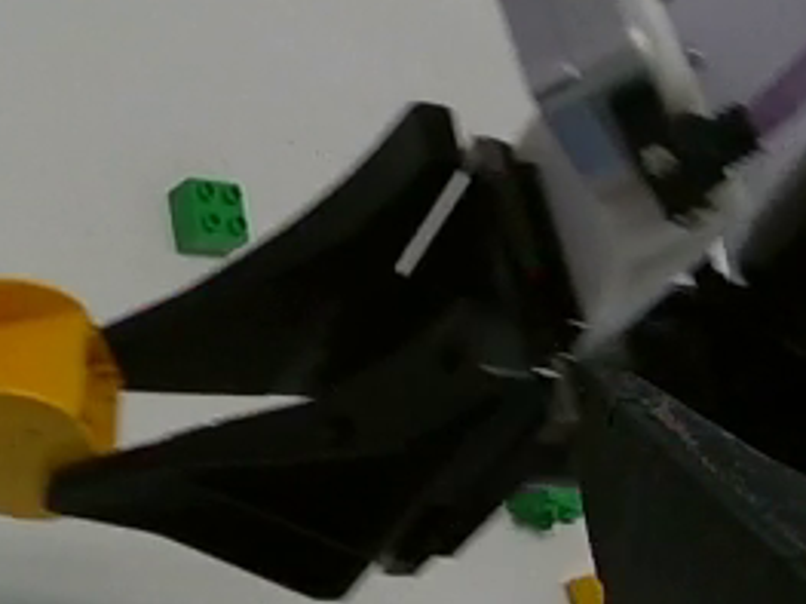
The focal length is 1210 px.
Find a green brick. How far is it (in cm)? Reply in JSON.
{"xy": [206, 210], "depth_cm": 58.9}
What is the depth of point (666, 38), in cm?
22.9
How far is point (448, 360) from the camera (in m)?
0.265
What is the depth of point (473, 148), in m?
0.288
